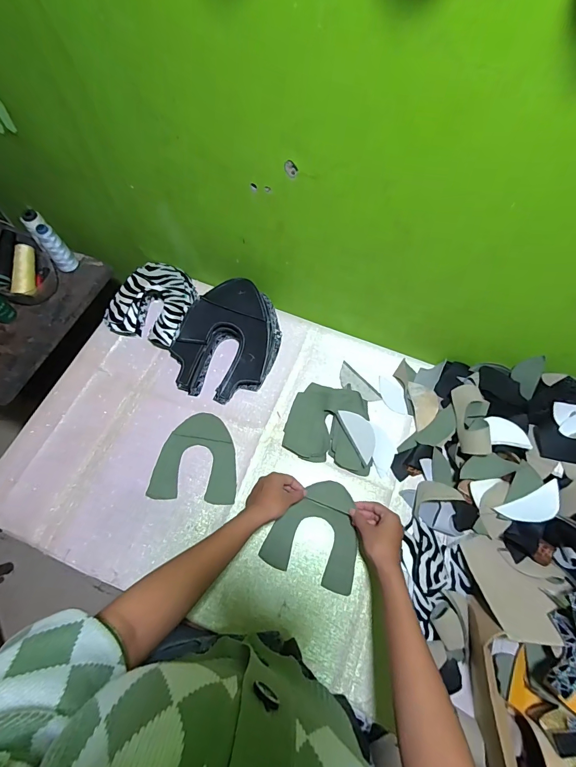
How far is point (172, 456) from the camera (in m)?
0.672
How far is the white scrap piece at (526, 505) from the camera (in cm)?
56.4
